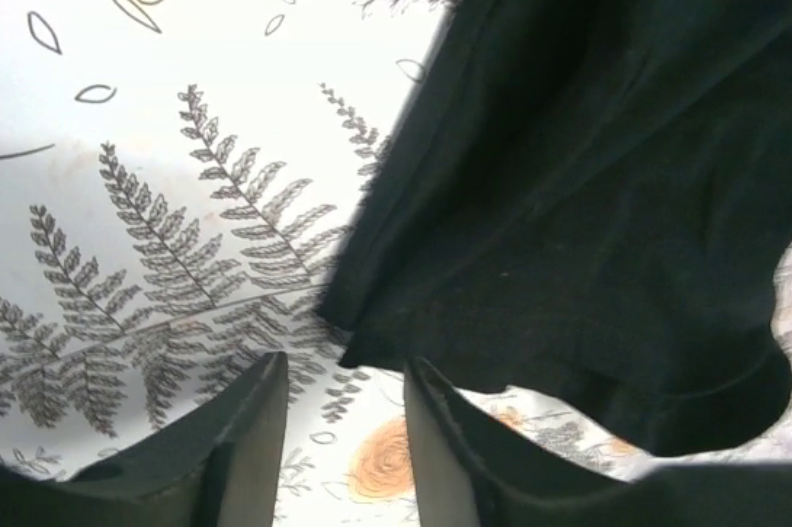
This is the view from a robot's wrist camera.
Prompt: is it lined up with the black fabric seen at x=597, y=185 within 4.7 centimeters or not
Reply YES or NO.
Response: NO.

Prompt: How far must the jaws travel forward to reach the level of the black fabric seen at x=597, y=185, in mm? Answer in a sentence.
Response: For the fingertips to be even with the black fabric seen at x=597, y=185, the arm must advance 48 millimeters.

